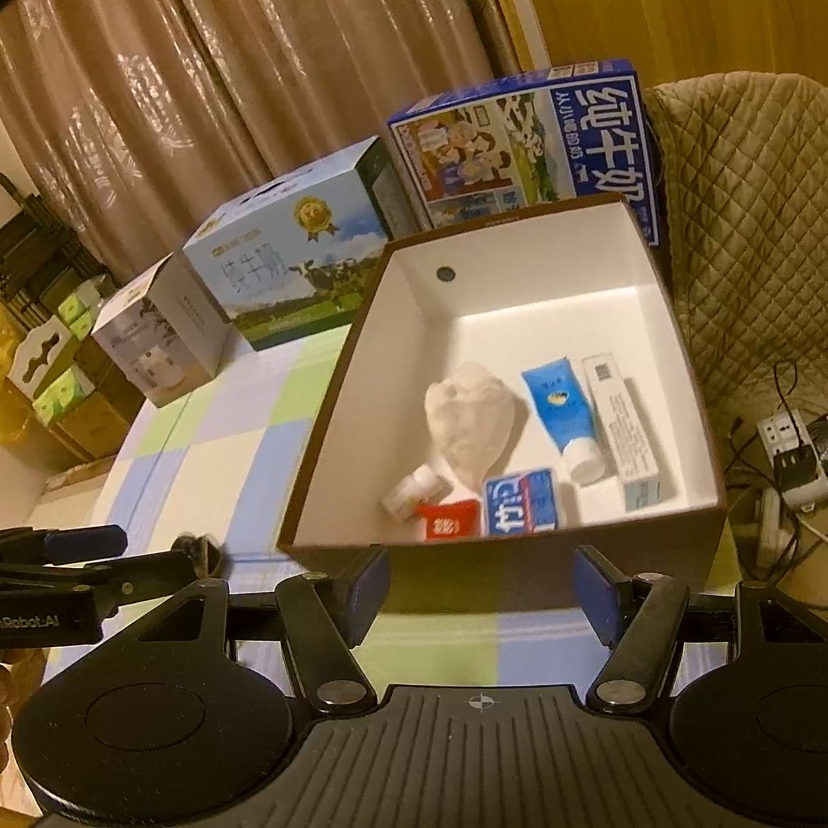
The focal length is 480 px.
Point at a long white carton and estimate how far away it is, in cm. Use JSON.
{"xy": [623, 434], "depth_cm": 32.8}
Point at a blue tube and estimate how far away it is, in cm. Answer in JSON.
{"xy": [560, 407], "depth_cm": 40.0}
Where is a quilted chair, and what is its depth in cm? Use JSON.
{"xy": [774, 242], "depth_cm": 52.4}
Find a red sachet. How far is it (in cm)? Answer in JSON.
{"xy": [450, 520], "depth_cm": 36.1}
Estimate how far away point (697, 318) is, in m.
0.605
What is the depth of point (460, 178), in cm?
49.3
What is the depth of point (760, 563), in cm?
54.4
